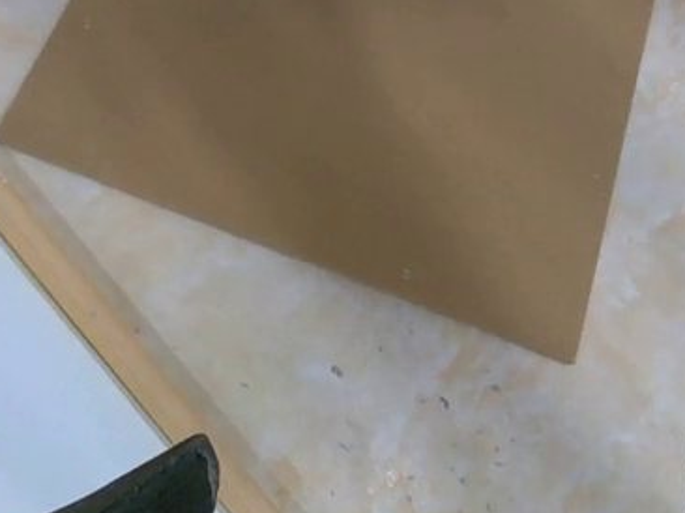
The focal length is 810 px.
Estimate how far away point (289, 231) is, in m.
0.407
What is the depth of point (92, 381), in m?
0.353
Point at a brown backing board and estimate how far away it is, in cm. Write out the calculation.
Pixel: (373, 118)
Edges: (65, 11), (623, 133)
Span in pixels = sqrt((623 - 65)**2 + (133 - 11)**2) = 571 px
Actual span ~ 31.4 cm
Distance from the camera = focal length * actual span / span in pixels = 810 * 31.4 / 571 = 44.5 cm
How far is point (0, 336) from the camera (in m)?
0.346
